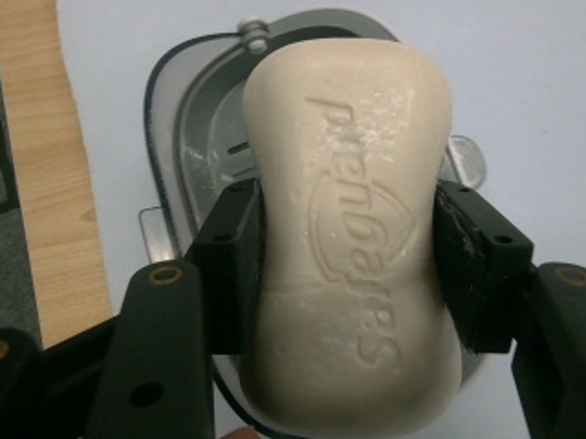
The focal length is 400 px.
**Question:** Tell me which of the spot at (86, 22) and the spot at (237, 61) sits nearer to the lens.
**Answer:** Depth-wise, of the spot at (86, 22) and the spot at (237, 61), the nearer is the spot at (237, 61).

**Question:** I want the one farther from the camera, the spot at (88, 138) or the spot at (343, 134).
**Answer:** Ranking the spot at (88, 138) and the spot at (343, 134) by depth, the farther comes out as the spot at (88, 138).

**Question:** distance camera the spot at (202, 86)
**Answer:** From the lens, the spot at (202, 86) is about 13.2 cm away.

